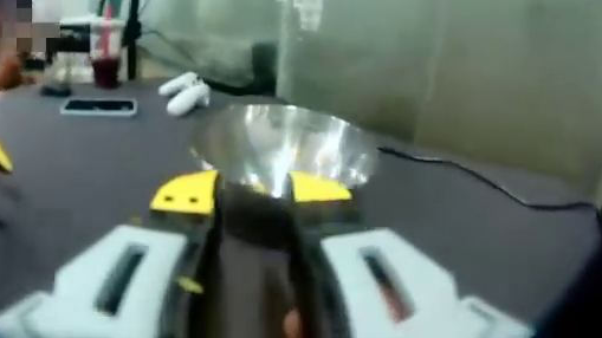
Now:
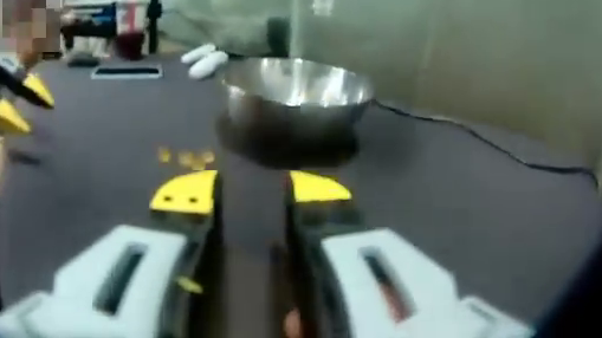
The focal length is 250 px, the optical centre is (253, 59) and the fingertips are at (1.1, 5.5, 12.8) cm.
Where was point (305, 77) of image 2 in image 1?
[298, 131]
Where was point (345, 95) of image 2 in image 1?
[345, 154]
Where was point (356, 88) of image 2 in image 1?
[357, 146]
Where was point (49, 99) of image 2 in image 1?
[6, 164]
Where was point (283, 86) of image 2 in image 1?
[271, 143]
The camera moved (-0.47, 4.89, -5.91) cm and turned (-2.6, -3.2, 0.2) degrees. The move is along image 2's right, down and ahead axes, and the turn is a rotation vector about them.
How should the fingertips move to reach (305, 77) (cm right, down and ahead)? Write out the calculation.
Match in image 1: (298, 131)
Lens distortion: small
Corrected for the turn = (298, 131) rotated by (2.6, 3.2, -0.2) degrees = (312, 119)
Disparity in y = 119 - 77 = 42 px
Pixels from centre = 119 - 59 = 60 px
Depth = (focal length * move down - pixels from centre * move ahead) / disparity = (250 * 4.89 - 60 * (-5.91)) / 42 = (1222.5 - (-354.6)) / 42 = 1577.1 / 42 = 37.5 cm
Right of the camera ~ 8.0 cm
Down from the camera ~ 2.7 cm
Offset = (right, down, depth) - fingertips = (8.0, 2.7, 37.5) - (1.1, 5.5, 12.8) = (6.9, -2.8, 24.7) cm
Would closing now pinch that exact spot? no
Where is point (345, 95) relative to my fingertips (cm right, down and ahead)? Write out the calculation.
Match in image 1: (345, 154)
Lens distortion: too large to triangulate
Depth ~ 33.4 cm
Right of the camera ~ 13.1 cm
Down from the camera ~ 5.0 cm
Offset = (right, down, depth) - fingertips = (13.1, 5.0, 33.4) - (1.1, 5.5, 12.8) = (12.0, -0.5, 20.6) cm
Would closing now pinch that exact spot? no
